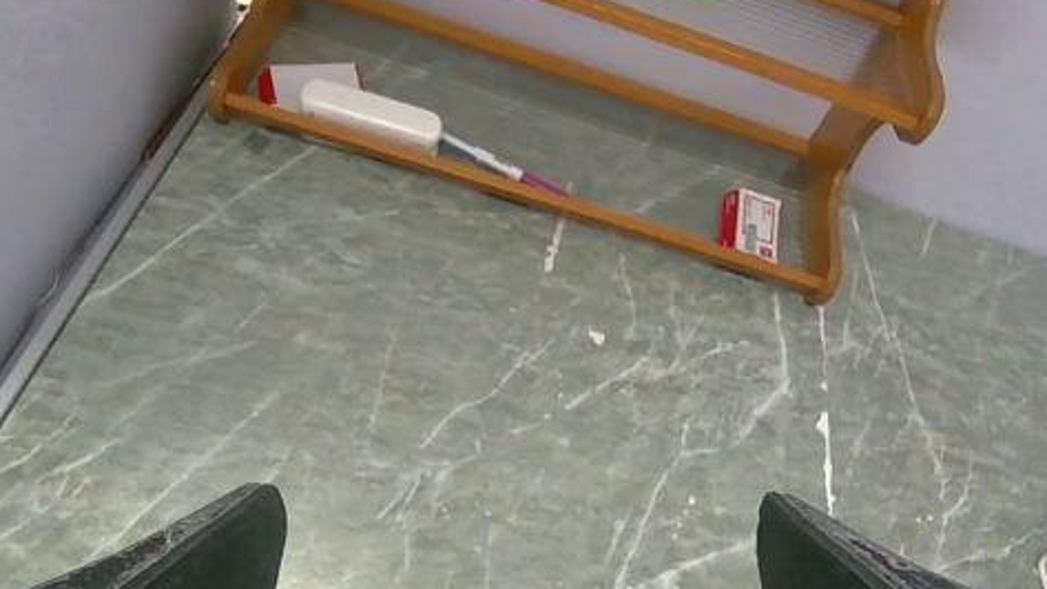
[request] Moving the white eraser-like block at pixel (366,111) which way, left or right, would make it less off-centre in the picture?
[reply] right
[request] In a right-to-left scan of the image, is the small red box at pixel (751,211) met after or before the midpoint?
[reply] before
